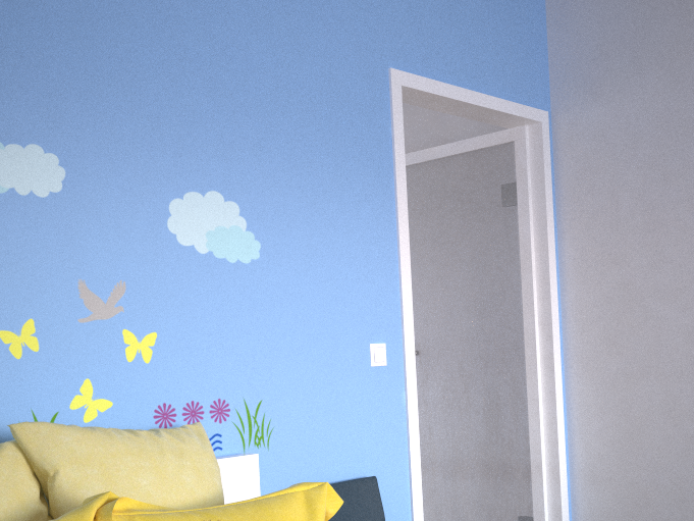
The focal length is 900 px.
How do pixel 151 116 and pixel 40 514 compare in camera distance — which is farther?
pixel 151 116

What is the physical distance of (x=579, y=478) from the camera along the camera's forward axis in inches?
155

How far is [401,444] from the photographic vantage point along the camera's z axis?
10.5 ft

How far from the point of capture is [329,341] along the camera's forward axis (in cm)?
302

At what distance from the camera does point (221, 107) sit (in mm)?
2820

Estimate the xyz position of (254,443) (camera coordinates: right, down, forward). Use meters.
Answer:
(-0.29, 0.56, 2.75)

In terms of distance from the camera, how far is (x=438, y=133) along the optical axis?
181 inches

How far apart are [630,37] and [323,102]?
1.52 meters

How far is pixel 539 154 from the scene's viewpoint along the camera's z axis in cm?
406

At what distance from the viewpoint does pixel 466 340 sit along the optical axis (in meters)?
4.24

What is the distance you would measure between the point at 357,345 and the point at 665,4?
1932mm

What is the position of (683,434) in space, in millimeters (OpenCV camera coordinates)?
(1359, 702, 3609)

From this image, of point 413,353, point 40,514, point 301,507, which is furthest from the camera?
point 413,353

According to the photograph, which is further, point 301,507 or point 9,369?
point 9,369

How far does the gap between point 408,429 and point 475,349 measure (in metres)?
1.06

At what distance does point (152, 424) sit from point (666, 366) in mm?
2195

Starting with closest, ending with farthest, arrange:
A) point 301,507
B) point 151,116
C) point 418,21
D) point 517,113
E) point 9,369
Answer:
point 301,507 < point 9,369 < point 151,116 < point 418,21 < point 517,113

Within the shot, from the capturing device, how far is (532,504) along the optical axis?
13.0 feet

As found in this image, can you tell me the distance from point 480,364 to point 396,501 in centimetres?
117

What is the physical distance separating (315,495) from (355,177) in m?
1.37

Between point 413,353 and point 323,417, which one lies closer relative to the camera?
point 323,417

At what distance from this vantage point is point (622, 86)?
154 inches

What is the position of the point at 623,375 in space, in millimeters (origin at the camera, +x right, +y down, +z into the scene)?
(1171, 488, 3811)
